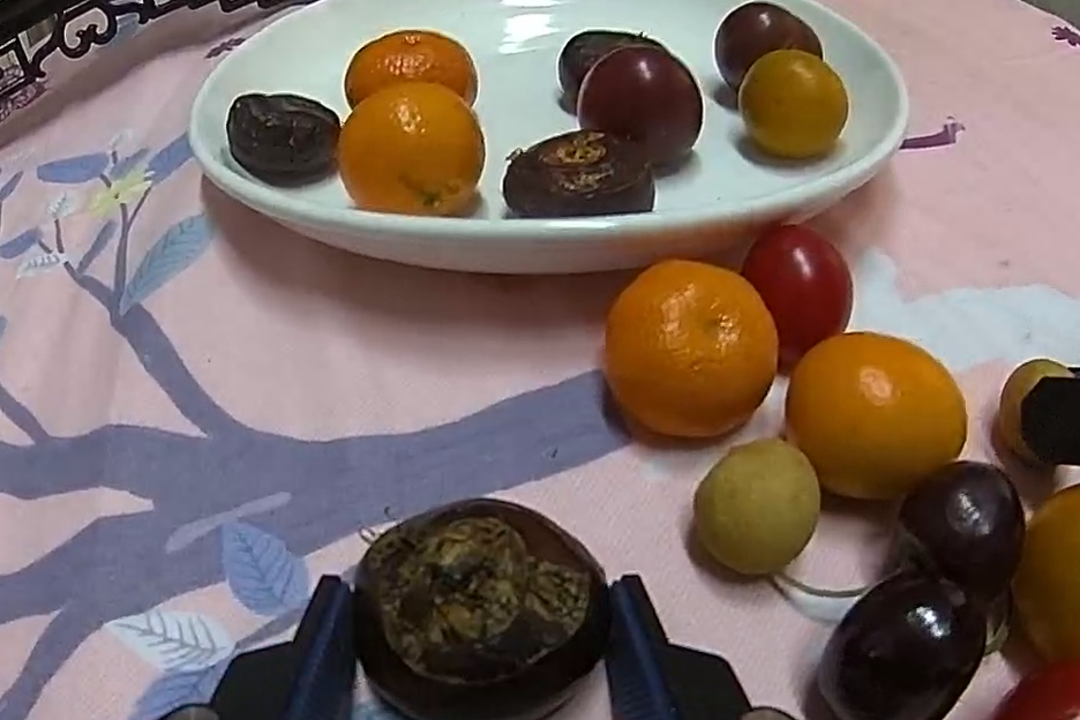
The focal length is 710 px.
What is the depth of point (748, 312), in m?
0.138
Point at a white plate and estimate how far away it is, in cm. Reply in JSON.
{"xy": [511, 8], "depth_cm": 30.3}
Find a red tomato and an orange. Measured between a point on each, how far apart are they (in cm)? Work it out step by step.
Red tomato: pixel (800, 274), depth ≈ 14.8 cm
Orange: pixel (691, 337), depth ≈ 13.5 cm
Gap in the image plane ≈ 3.5 cm
Depth gap = 14.8 - 13.5 = 1.3 cm
Straight-line distance = √(gap in the image plane² + depth gap²) = √(3.5² + 1.3²) = 3.7 cm
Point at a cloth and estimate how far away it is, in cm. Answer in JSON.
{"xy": [95, 441], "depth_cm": 17.0}
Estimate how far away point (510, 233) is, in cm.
14.7
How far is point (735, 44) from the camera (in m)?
0.215
